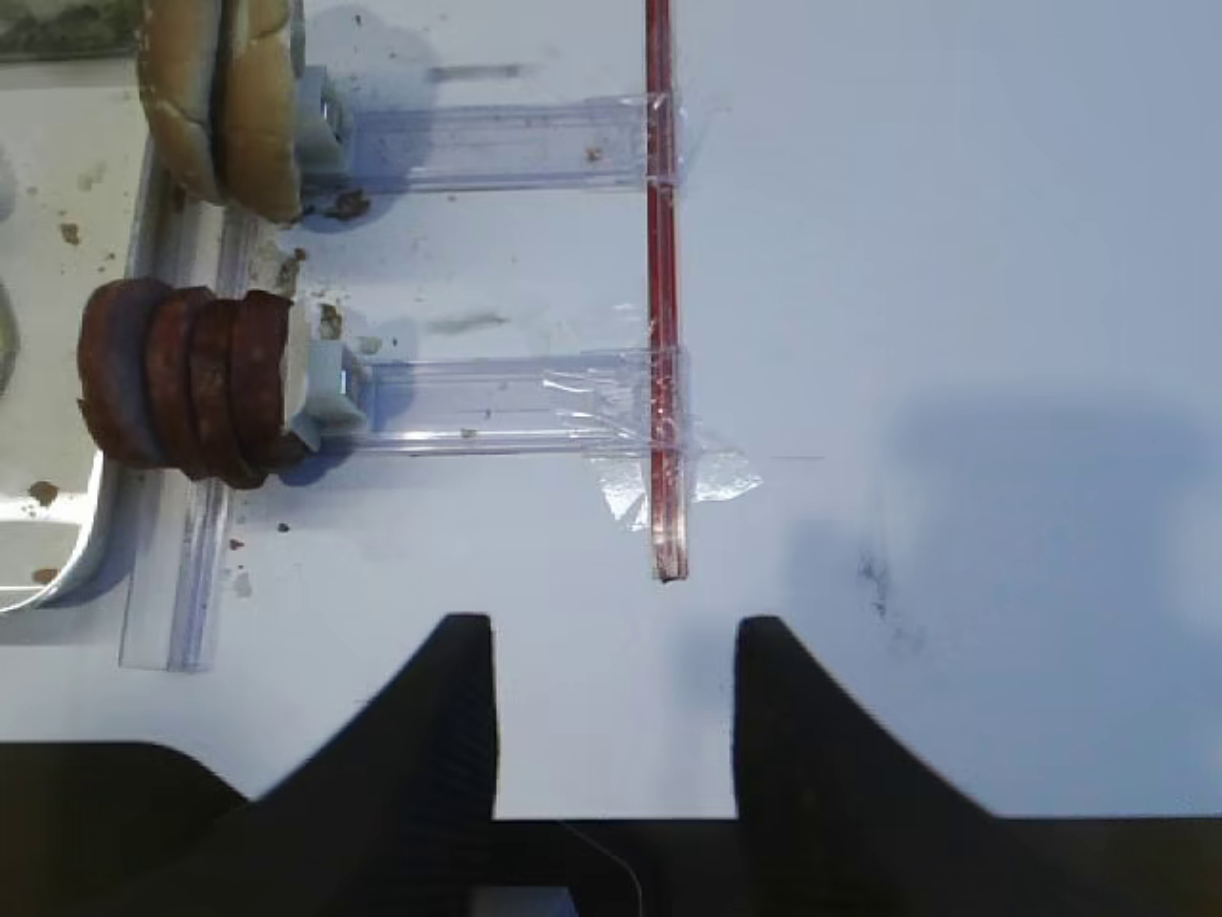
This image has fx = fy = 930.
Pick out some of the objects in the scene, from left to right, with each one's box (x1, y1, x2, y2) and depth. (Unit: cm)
1. white tray: [0, 61, 145, 613], 38.3 cm
2. clear plastic channel: [118, 193, 258, 674], 32.8 cm
3. bread bun: [137, 0, 223, 203], 28.2 cm
4. bread bun: [218, 0, 304, 222], 29.0 cm
5. clear plastic channel: [306, 96, 666, 195], 37.5 cm
6. clear plastic channel: [323, 350, 684, 457], 34.4 cm
7. red plastic strip: [645, 0, 687, 583], 33.4 cm

